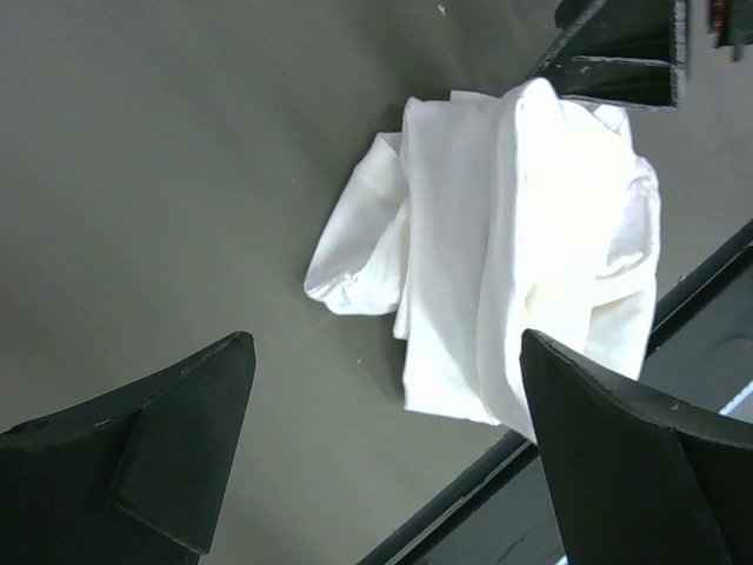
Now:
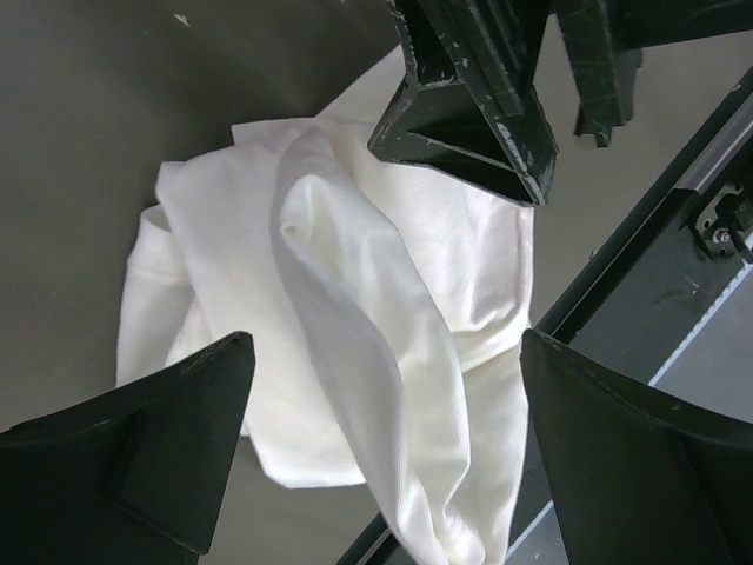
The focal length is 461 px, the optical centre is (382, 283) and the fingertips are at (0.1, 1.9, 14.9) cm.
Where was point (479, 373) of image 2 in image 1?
[604, 311]
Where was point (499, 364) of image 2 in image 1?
[622, 305]
